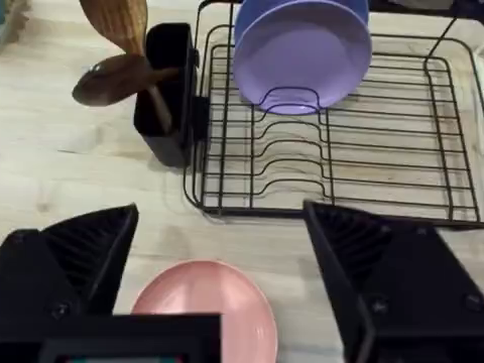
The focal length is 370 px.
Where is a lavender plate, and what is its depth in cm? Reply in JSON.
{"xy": [304, 49], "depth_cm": 47.3}
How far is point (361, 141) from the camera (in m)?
0.532
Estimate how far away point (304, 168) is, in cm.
51.6
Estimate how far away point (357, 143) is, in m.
0.526
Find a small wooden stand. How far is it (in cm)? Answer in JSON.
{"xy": [12, 25], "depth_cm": 59.7}
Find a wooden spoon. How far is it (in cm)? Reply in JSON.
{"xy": [122, 75], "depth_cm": 31.1}
